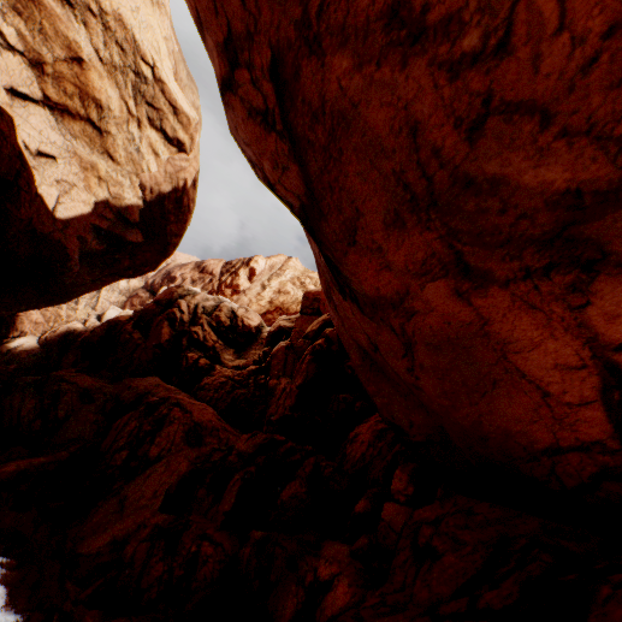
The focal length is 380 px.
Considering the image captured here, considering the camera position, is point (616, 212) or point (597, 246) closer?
point (616, 212)

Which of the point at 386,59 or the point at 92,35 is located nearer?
the point at 386,59

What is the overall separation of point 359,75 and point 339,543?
1290 centimetres

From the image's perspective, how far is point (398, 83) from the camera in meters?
4.96

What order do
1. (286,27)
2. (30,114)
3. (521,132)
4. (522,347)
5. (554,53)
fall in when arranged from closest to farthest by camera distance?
(554,53) → (521,132) → (286,27) → (522,347) → (30,114)

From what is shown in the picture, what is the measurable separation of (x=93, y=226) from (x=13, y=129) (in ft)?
23.0

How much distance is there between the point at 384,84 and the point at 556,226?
2.81 metres

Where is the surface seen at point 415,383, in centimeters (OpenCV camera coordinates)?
(254, 177, 926)

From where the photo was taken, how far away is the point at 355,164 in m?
5.99

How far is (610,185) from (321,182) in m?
3.88

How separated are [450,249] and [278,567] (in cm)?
1076

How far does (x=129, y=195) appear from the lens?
21.7 metres

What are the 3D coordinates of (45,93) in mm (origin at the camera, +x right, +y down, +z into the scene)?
(-10842, -8816, 16381)

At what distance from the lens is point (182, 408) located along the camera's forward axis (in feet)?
73.7

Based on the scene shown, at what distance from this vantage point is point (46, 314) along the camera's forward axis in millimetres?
37163

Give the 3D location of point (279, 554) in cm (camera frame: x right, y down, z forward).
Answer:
(-99, 763, 1158)

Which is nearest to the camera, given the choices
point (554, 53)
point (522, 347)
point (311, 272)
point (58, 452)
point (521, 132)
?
point (554, 53)

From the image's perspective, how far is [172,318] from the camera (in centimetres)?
3405

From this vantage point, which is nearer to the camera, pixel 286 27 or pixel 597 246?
pixel 597 246

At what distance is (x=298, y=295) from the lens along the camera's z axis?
1678 inches

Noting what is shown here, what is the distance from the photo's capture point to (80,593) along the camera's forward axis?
13302mm

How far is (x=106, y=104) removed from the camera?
18635 millimetres

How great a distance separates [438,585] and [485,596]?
167 centimetres
